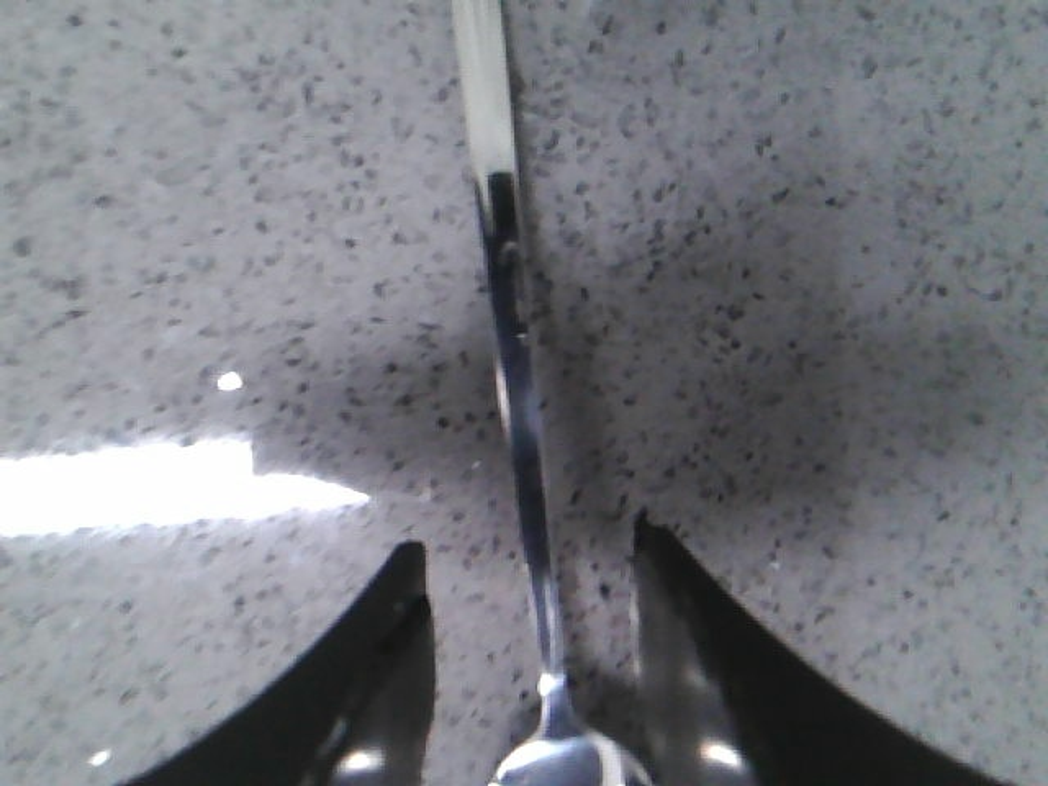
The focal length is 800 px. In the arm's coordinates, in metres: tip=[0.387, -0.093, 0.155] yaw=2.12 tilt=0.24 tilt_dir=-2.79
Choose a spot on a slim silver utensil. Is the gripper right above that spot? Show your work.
Slim silver utensil: pixel (565, 754)
Where the gripper would land: (525, 505)
Error right in the image ≈ 0.007 m
Error up in the image ≈ -0.052 m
Image right, in the arm's axes = (cos(yaw), sin(yaw)) = (cos(2.12), sin(2.12)) = (-0.522, 0.853)
Image up, in the arm's axes = (-sin(yaw), cos(yaw)) = (-0.853, -0.522)
Move = error right × image right + error up × image up = 0.007 × (-0.522, 0.853) + (-0.052) × (-0.853, -0.522) = (0.041, 0.033) m
Goal = tip + move = (0.387, -0.093) + (0.041, 0.033) = (0.428, -0.060) m
Distance to move = √(0.041² + 0.033²) = 0.053 m
Lined up (within 0.02 m)? 0.053 ≥ 0.02, so no
